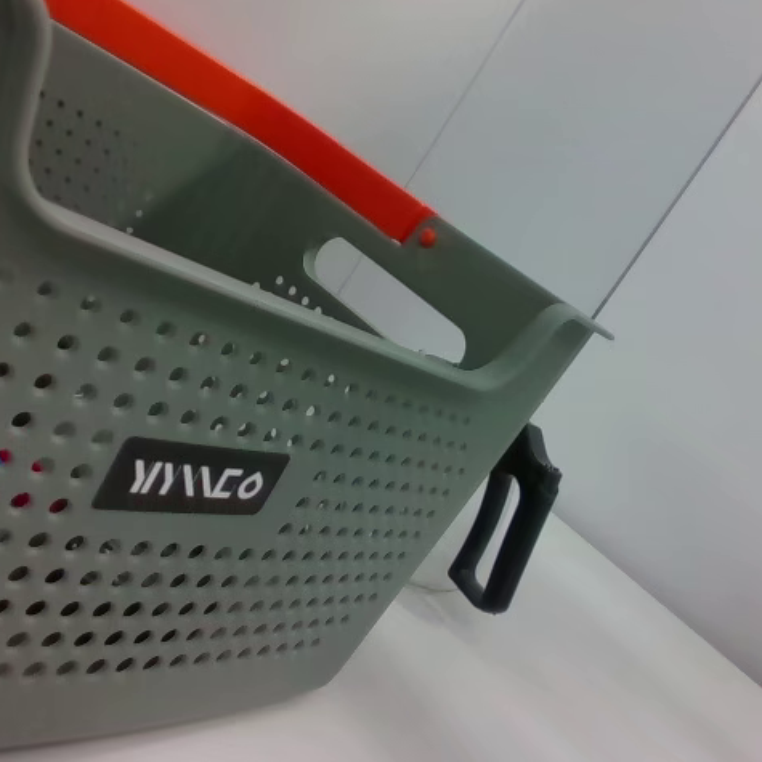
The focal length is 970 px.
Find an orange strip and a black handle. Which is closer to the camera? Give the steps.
Orange strip: at (100, 16), depth ~ 43.2 cm
Black handle: at (525, 464), depth ~ 54.8 cm
Comparison: 43.2 < 54.8
Closer: orange strip
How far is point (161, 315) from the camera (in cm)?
22.0
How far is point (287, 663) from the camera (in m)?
0.357
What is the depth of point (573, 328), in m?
0.349
